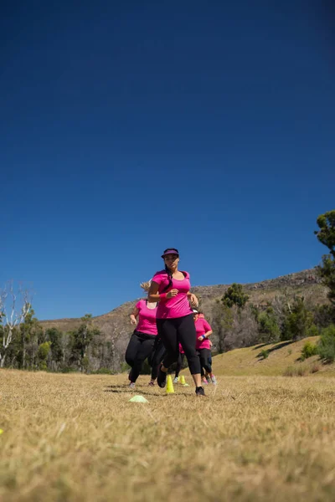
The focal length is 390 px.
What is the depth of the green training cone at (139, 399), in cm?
500.4
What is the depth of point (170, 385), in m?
7.469
